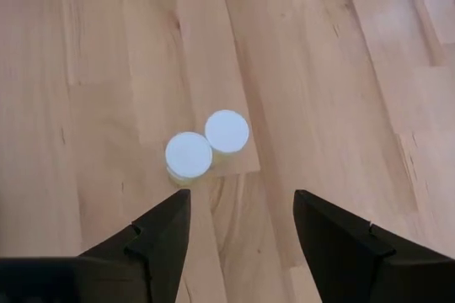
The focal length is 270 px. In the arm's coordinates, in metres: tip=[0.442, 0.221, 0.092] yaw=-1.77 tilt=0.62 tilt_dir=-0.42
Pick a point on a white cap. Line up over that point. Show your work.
White cap: at (226, 126)
Going straight down, the gripper lands at: (211, 209)
Error right in the picture ≈ 0.000 m
Error up in the picture ≈ 0.046 m
Picture right, in the arm's axes = (cos(yaw), sin(yaw)) = (cos(-1.77), sin(-1.77)) = (-0.198, -0.980)
Picture up, in the arm's axes = (-sin(yaw), cos(yaw)) = (0.980, -0.198)
Move = error right * picture right + error up * picture up = 0.000 * (-0.198, -0.980) + 0.046 * (0.980, -0.198) = (0.045, -0.009) m
Goal = tip + move = (0.442, 0.221) + (0.045, -0.009) = (0.487, 0.212) m
Distance to move = sqrt(0.045^2 + (-0.009)^2) = 0.046 m
Lined up to begin with (within 0.02 m)? 0.046 >= 0.02, so no
